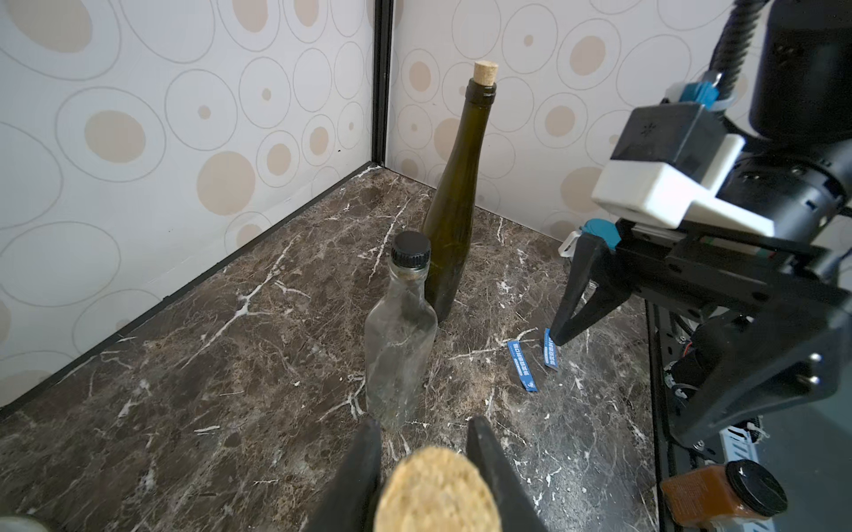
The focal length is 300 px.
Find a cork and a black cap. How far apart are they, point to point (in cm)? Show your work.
Cork: at (483, 67), depth ≈ 27.3 cm
Black cap: at (412, 248), depth ≈ 20.4 cm
Gap in the image plane ≈ 17.1 cm
Depth gap = 27.3 - 20.4 = 6.9 cm
Straight-line distance = √(gap in the image plane² + depth gap²) = √(17.1² + 6.9²) = 18.4 cm
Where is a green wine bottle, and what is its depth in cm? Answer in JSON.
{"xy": [447, 224], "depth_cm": 36.8}
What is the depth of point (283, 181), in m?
0.615
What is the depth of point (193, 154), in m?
0.445
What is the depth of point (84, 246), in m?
0.371
